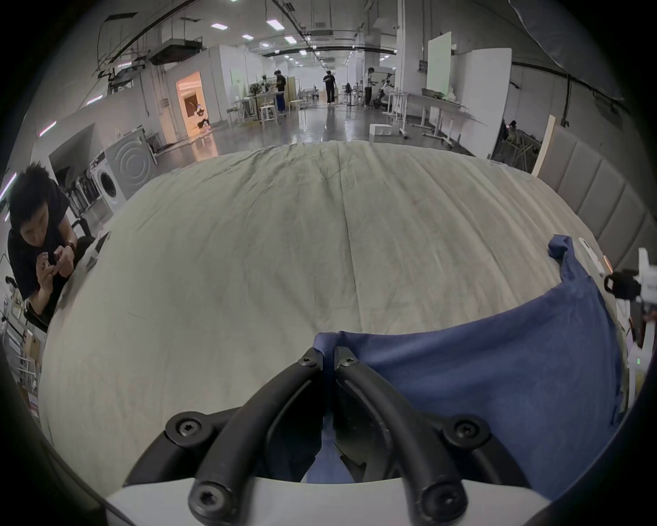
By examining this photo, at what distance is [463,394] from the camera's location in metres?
0.11

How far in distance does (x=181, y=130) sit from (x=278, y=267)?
24.694ft

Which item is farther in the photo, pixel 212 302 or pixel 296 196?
pixel 296 196

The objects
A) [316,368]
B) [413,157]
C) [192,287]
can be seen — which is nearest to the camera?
[316,368]

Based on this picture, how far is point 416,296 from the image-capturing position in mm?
200

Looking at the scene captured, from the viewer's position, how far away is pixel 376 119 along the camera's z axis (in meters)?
3.44

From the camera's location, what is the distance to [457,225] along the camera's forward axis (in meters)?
0.28

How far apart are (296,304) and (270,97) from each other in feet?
18.90

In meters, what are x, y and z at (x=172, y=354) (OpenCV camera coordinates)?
(-0.174, 0.101, 0.157)

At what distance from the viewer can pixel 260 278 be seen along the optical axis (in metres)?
0.22

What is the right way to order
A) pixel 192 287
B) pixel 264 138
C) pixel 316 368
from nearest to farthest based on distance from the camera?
1. pixel 316 368
2. pixel 192 287
3. pixel 264 138

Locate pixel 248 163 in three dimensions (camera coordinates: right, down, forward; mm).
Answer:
(-238, -298, 497)

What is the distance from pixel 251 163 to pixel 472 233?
56.6 centimetres

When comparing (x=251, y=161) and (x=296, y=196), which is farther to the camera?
(x=251, y=161)

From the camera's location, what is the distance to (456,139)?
2354 millimetres

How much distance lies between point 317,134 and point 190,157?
8.070ft

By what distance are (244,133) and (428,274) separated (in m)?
4.51

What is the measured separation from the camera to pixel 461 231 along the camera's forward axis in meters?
0.27

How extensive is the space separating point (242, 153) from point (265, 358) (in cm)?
69.0

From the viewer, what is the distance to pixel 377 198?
0.33 metres

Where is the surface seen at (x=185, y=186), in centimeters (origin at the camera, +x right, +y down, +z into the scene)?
(-42.7, -22.9, 44.9)

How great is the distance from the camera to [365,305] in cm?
19.6
